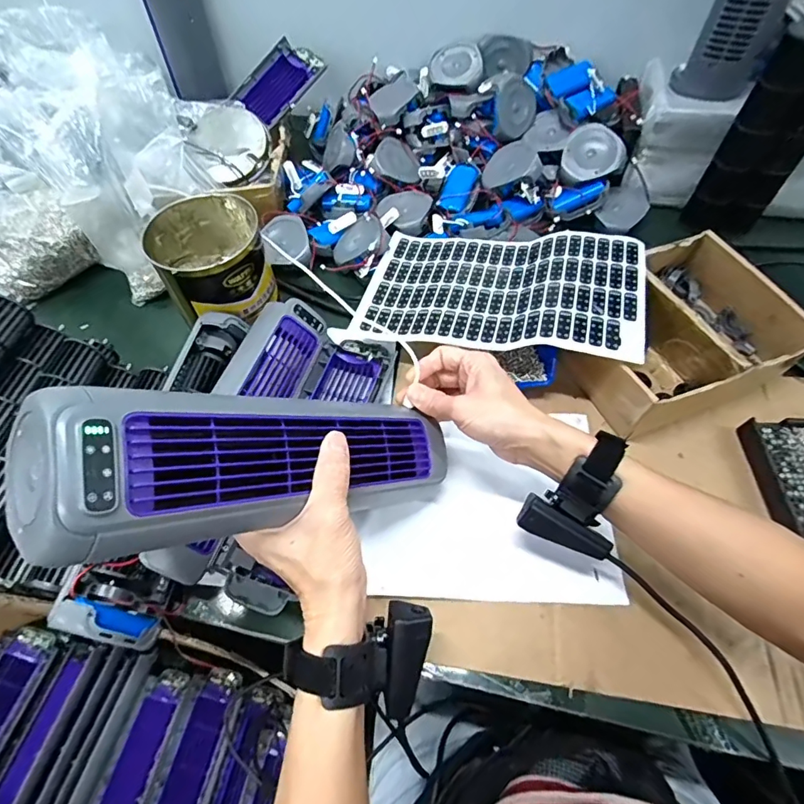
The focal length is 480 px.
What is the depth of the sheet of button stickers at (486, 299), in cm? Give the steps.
Edges: (327, 332), (645, 355)
Physical size ≈ 35.6 cm
Size in the image = √((645 - 327)² + (355 - 332)²) = 319 px
Distance = focal length · physical size / size in the image = 480 · 35.6 / 319 = 53.6 cm
